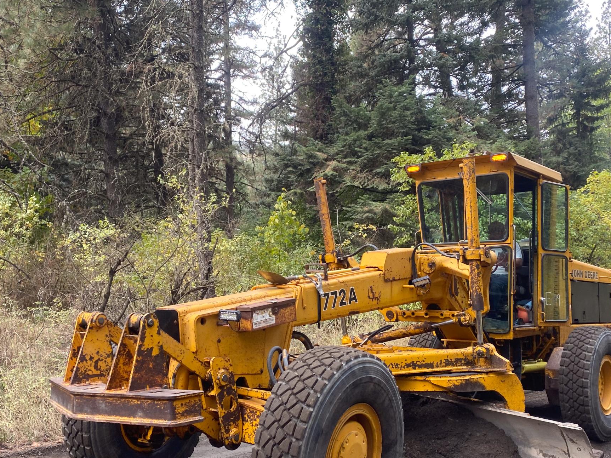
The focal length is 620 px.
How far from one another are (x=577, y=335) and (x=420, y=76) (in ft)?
47.1

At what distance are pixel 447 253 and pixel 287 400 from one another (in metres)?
2.93

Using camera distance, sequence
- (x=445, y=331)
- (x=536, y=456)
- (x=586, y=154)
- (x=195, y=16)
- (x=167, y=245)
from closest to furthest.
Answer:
(x=536, y=456) → (x=445, y=331) → (x=167, y=245) → (x=195, y=16) → (x=586, y=154)

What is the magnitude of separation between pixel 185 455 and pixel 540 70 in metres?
21.1

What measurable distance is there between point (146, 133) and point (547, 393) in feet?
42.9

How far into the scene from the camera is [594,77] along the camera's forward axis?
21694mm

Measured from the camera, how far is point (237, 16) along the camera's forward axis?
18.0 meters

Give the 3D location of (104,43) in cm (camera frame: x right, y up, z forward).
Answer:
(-565, 523, 1721)

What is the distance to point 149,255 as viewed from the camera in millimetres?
11292

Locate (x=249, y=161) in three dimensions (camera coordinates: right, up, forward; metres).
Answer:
(-1.85, 2.22, 20.39)

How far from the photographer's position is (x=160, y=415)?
11.6 feet

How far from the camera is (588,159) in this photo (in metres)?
21.9

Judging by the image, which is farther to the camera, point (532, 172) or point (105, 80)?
point (105, 80)

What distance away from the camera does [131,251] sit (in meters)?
11.4

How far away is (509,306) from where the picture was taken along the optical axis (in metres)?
6.41

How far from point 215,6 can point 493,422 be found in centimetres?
1310

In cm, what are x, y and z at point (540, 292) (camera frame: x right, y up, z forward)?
(249, -68, 671)

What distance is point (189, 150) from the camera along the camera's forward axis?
46.0ft

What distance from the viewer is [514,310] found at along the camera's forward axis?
6625mm

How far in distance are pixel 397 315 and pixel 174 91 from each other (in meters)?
9.30

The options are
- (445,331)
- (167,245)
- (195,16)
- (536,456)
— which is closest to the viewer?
(536,456)

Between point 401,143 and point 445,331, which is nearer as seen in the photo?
point 445,331

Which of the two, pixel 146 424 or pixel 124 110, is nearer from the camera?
pixel 146 424
